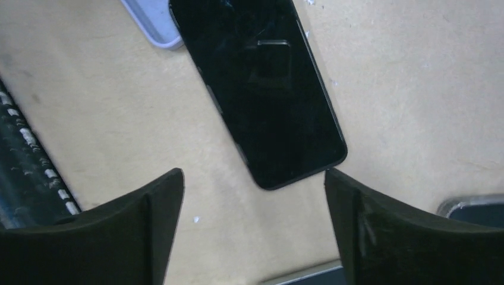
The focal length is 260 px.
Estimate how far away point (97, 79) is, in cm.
19.7
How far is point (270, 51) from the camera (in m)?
0.170
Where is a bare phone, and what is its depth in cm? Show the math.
Location: (243, 37)
Edge pixels: (213, 98), (313, 58)
Size in pixels = √((313 - 213)² + (98 - 58)²) = 108 px
Real size ≈ 7.4 cm
Distance = focal length × real size / size in pixels = 260 × 7.4 / 108 = 17.8 cm
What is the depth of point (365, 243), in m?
0.095
